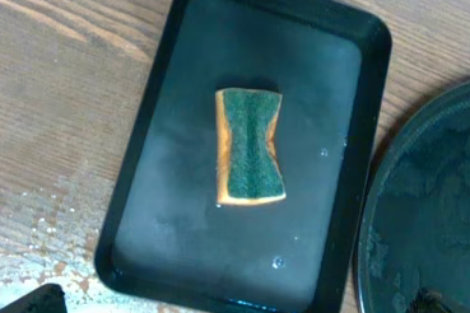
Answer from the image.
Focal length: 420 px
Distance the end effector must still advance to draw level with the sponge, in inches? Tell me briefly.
Roughly 8.4 inches ahead of the tips.
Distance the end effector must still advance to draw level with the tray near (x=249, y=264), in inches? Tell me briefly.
Approx. 7.9 inches.
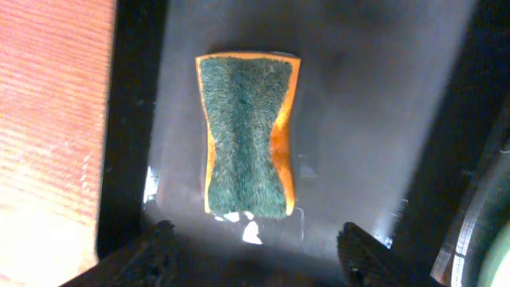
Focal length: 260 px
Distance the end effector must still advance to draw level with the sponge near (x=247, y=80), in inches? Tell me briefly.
Roughly 2.4 inches ahead of the tips.
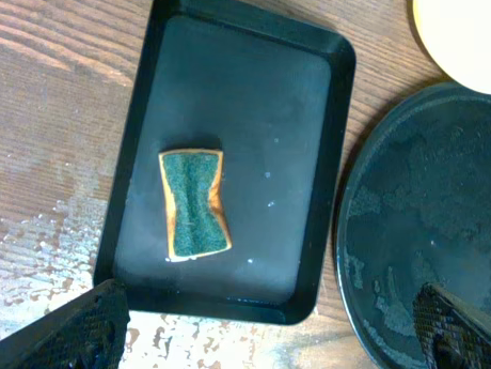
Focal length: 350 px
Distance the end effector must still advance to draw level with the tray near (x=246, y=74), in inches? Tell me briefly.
Roughly 10.9 inches ahead of the tips.
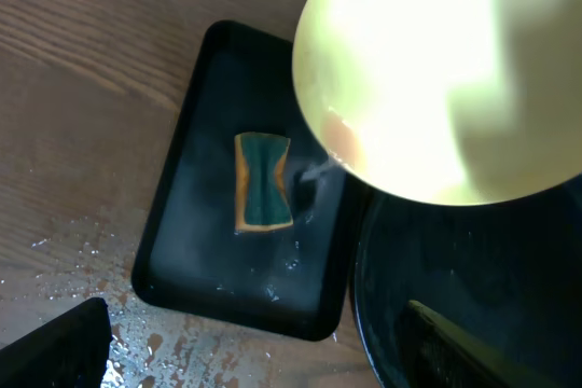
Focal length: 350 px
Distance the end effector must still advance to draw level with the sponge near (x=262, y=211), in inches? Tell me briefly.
Roughly 8.3 inches ahead of the tips.
